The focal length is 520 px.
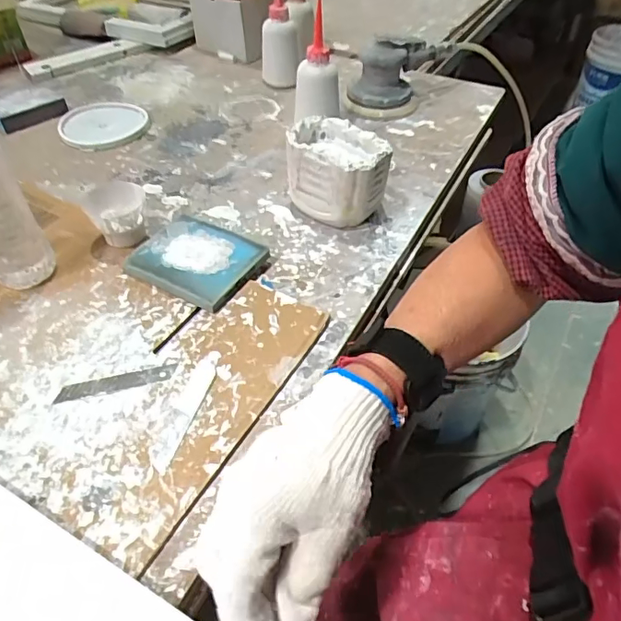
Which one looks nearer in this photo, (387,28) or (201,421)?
(201,421)

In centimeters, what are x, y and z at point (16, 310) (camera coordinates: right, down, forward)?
(-28.4, 0.0, 49.8)

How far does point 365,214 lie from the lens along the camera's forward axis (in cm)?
58.8

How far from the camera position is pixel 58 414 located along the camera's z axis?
420mm

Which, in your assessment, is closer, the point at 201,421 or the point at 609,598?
the point at 609,598

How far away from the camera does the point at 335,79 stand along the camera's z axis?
70.1 centimetres

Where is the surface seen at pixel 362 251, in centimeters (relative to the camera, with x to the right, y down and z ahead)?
(5.7, -6.5, 56.7)

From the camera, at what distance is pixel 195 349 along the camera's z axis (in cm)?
46.4

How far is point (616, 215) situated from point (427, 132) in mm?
533

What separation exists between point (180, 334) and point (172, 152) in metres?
0.339

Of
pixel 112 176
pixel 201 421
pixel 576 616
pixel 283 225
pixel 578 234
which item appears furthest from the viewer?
pixel 112 176

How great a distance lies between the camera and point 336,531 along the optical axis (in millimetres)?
261

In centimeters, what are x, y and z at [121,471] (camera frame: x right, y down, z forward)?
(-14.2, 12.0, 38.6)

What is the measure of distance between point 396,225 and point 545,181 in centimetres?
31.2

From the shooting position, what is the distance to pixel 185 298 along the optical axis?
1.645 feet

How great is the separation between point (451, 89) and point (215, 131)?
39.4 cm

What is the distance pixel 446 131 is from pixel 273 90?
28.3 cm

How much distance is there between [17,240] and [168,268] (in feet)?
0.450

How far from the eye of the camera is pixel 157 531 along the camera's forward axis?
357mm

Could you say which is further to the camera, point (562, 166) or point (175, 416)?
point (175, 416)

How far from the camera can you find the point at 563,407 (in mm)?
1333

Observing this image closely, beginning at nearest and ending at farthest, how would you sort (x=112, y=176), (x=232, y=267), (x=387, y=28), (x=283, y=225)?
(x=232, y=267)
(x=283, y=225)
(x=112, y=176)
(x=387, y=28)

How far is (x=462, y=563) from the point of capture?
0.319m
